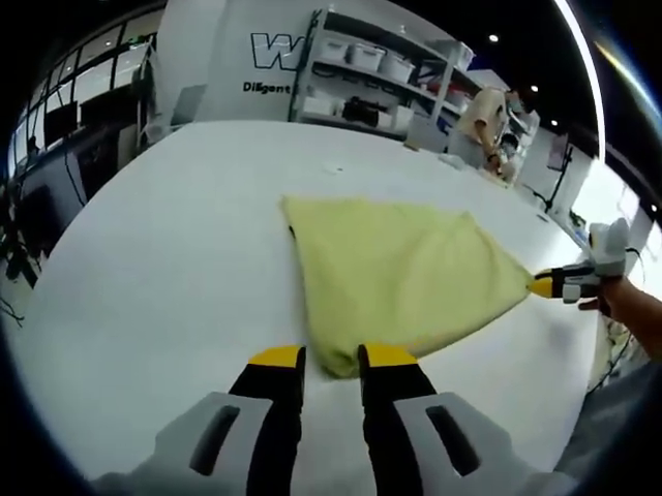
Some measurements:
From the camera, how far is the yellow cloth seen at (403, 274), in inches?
I'd say 8.2in.
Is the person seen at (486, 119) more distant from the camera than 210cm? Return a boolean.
false
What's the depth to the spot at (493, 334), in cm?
Around 17.1cm.
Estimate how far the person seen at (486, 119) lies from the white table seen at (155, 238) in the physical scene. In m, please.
About 1.669m, straight-line.
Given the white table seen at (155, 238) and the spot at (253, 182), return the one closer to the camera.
That would be the white table seen at (155, 238).
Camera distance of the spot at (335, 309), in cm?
15.5cm, roughly.
